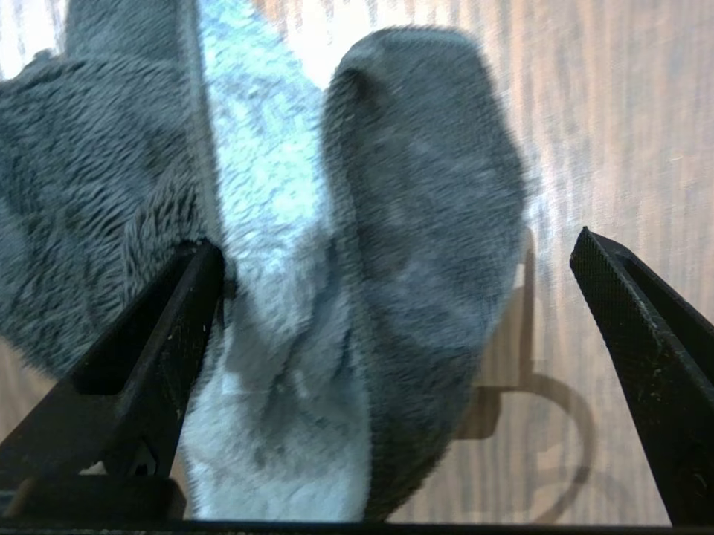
Prompt: At what distance from the camera does the cloth at [110, 171] appear? Report lengths in meters. Roughly is fine.
Response: 0.12 metres.

Prompt: For this image, determine the depth of the spot at pixel [625, 111]. Report lengths in meters. Roughly is fine.
Response: 0.17 metres.

Prompt: how far away is the spot at pixel [581, 70] from the camera in this shot
Report lengths in meters. Roughly is fine.
Response: 0.17 metres.

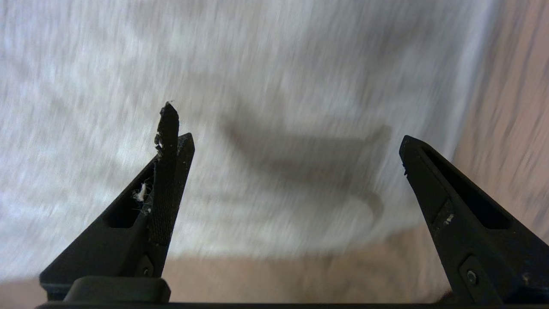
Prompt: At what distance from the camera does the floor at [301, 266] appear? Report lengths in meters. Roughly is fine.
Response: 0.30 metres.

Prompt: For this image, determine the depth of the spot at pixel [464, 131]. Report lengths in meters. Roughly is fine.
Response: 0.19 metres.

Prompt: how far away is the spot at pixel [76, 231] from the camera in this shot
Report lengths in meters. Roughly is fine.
Response: 0.22 metres.

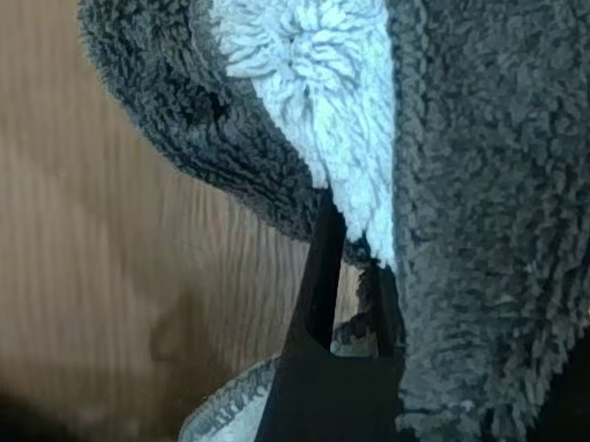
Prompt: At what distance from the camera does the spot at pixel [64, 441] appear? Report lengths in meters. Roughly is fine.
Response: 0.58 metres.

Prompt: For this image, determine the depth of the spot at pixel [67, 24]. Report lengths in meters. Roughly is fine.
Response: 0.40 metres.

Prompt: how far away is the spot at pixel [0, 389] from the camera in this shot
Report lengths in meters. Roughly is fine.
Response: 0.56 metres.

